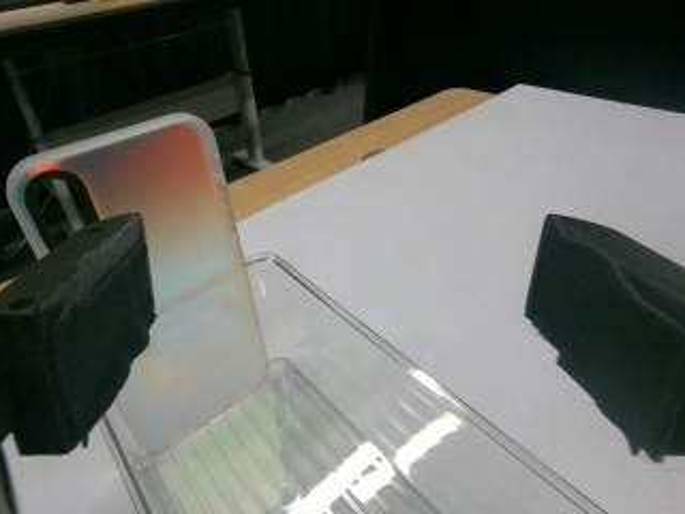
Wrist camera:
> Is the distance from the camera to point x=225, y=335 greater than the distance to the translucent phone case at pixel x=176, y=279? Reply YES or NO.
YES
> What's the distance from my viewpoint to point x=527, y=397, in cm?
about 24.3cm
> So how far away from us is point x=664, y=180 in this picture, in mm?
about 413mm
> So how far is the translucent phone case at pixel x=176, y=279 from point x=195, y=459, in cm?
about 9.1cm
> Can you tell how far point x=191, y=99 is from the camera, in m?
about 1.643m
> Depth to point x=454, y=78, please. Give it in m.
about 1.289m
